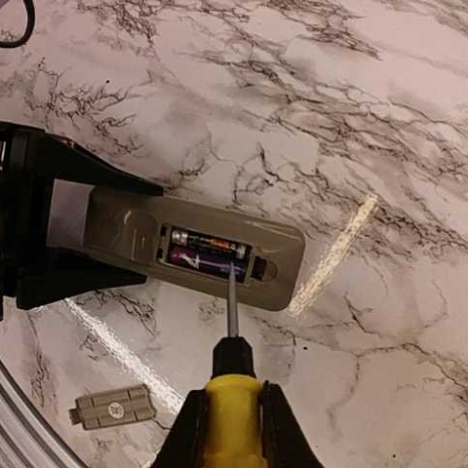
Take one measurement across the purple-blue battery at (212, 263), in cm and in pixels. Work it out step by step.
True size ≈ 4.4 cm
Edges: (169, 251), (246, 273)
Apparent size = √((246 - 169)² + (273 - 251)²) = 80 px
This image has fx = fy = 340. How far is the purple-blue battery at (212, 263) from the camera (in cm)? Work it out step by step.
Depth = focal length · true size / apparent size = 340 · 4.4 / 80 = 18.7 cm
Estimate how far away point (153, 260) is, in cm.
18.6
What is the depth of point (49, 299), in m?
0.17
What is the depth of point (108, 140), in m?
0.25
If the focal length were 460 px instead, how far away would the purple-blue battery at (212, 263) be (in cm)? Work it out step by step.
Depth = focal length · true size / apparent size = 460 · 4.4 / 80 = 25.3 cm
